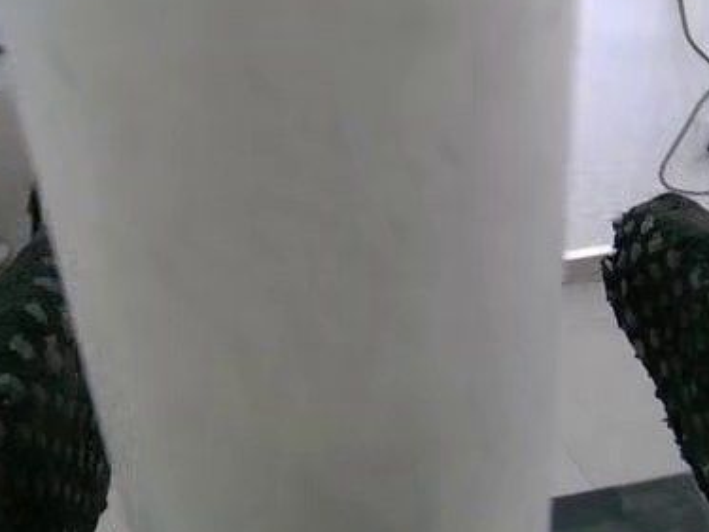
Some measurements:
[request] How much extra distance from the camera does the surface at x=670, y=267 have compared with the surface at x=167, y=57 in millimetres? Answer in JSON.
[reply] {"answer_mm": 44}
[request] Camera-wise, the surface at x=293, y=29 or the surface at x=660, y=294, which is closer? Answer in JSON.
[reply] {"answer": "surface at x=293, y=29"}
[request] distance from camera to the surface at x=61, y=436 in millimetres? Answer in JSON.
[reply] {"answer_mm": 71}
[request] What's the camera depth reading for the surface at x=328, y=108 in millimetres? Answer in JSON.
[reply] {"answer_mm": 46}
